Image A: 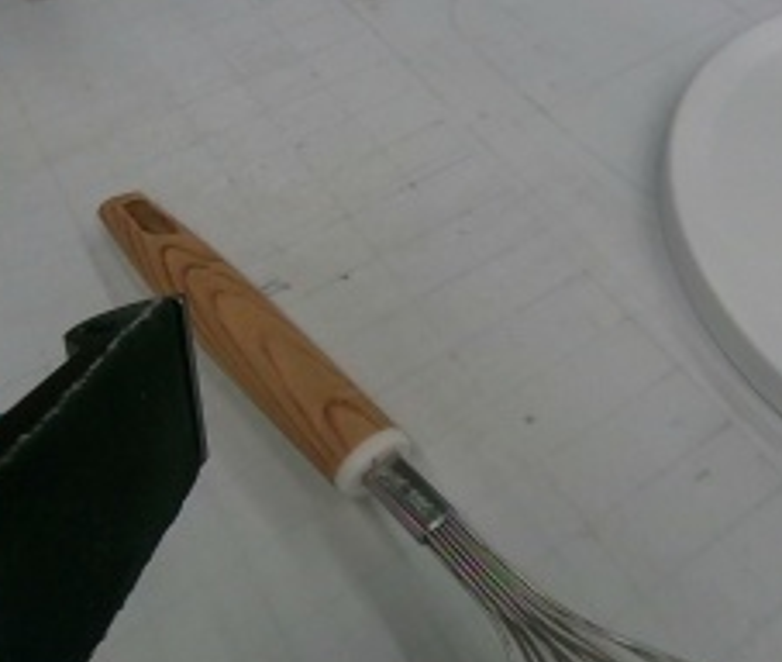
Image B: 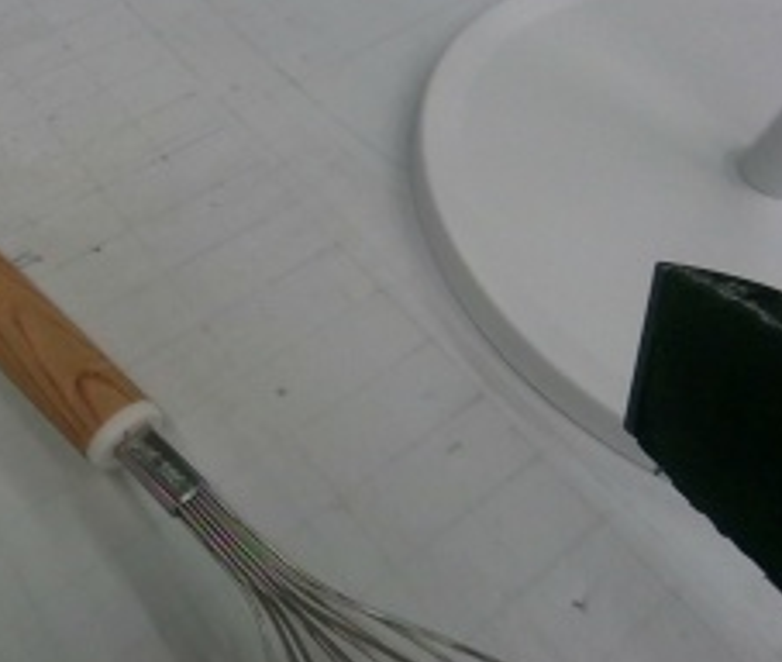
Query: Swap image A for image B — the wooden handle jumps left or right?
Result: left
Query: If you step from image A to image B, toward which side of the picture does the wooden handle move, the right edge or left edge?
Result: left edge
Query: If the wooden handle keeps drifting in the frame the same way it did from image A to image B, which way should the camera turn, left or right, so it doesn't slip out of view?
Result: left
